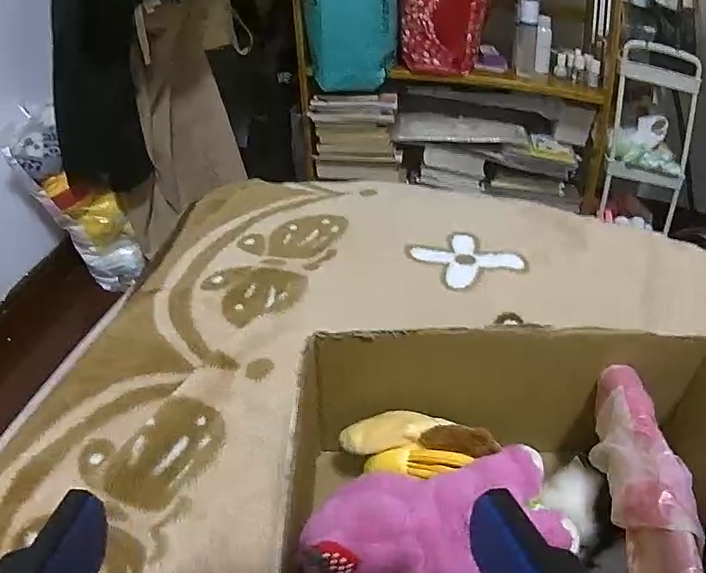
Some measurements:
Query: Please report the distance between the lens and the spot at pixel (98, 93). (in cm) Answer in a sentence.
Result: The depth of the spot at pixel (98, 93) is 91.5 centimeters.
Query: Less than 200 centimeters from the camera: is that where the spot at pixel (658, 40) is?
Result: Yep
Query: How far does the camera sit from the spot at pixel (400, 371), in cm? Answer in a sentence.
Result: The range from the camera to the spot at pixel (400, 371) is 27.8 centimeters.
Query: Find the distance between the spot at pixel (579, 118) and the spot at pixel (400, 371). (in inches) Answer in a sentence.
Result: The estimated distance from the spot at pixel (400, 371) to the spot at pixel (579, 118) is 43.3 inches.
